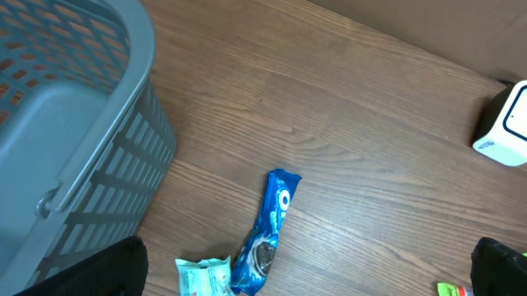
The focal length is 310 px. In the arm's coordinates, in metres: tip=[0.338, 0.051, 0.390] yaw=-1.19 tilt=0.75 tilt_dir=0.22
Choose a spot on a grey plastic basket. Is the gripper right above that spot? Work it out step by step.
Grey plastic basket: pixel (87, 137)
Spot straight below the gripper: (266, 240)
Gap right in the picture ≈ -0.136 m
Gap up in the picture ≈ 0.071 m
Picture right, in the arm's axes = (cos(yaw), sin(yaw)) = (cos(-1.19), sin(-1.19)) = (0.372, -0.928)
Picture up, in the arm's axes = (-sin(yaw), cos(yaw)) = (0.928, 0.372)
Move = gap right × picture right + gap up × picture up = -0.136 × (0.372, -0.928) + 0.071 × (0.928, 0.372) = (0.015, 0.153) m
Target = tip + move = (0.338, 0.051) + (0.015, 0.153) = (0.353, 0.204) m
Length of the move = √(0.015² + 0.153²) = 0.154 m
Lined up (within 0.02 m)? 0.154 ≥ 0.02, so no
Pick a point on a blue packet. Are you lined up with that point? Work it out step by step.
Blue packet: pixel (254, 262)
Spot straight below the gripper: (266, 240)
Gap right in the picture ≈ -0.017 m
Gap up in the picture ≈ -0.030 m
Picture right, in the arm's axes = (cos(yaw), sin(yaw)) = (cos(-1.19), sin(-1.19)) = (0.372, -0.928)
Picture up, in the arm's axes = (-sin(yaw), cos(yaw)) = (0.928, 0.372)
Move = gap right × picture right + gap up × picture up = -0.017 × (0.372, -0.928) + (-0.030) × (0.928, 0.372) = (-0.034, 0.005) m
Target = tip + move = (0.338, 0.051) + (-0.034, 0.005) = (0.304, 0.056) m
Length of the move = √((-0.034)² + 0.005²) = 0.034 m
Lined up (within 0.02 m)? 0.034 ≥ 0.02, so no
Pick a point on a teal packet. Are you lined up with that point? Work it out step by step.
Teal packet: pixel (205, 291)
Spot straight below the gripper: (266, 240)
Gap right in the picture ≈ -0.079 m
Gap up in the picture ≈ -0.068 m
Picture right, in the arm's axes = (cos(yaw), sin(yaw)) = (cos(-1.19), sin(-1.19)) = (0.372, -0.928)
Picture up, in the arm's axes = (-sin(yaw), cos(yaw)) = (0.928, 0.372)
Move = gap right × picture right + gap up × picture up = -0.079 × (0.372, -0.928) + (-0.068) × (0.928, 0.372) = (-0.092, 0.048) m
Target = tip + move = (0.338, 0.051) + (-0.092, 0.048) = (0.246, 0.099) m
Length of the move = √((-0.092)² + 0.048²) = 0.104 m
Lined up (within 0.02 m)? 0.104 ≥ 0.02, so no
